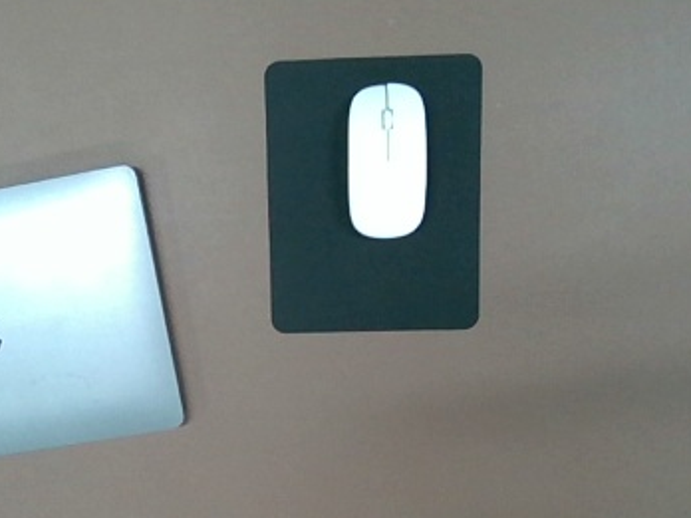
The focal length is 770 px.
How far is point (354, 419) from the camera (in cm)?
63.3
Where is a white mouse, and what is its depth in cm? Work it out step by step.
Position in the image: (386, 112)
Endpoints: (387, 84), (387, 237)
Apparent span = 237 - 84 = 153 px
Actual span ≈ 11.2 cm
Depth = focal length × actual span / apparent span = 770 × 11.2 / 153 = 56.4 cm
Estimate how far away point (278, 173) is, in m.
0.60
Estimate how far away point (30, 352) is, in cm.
62.9
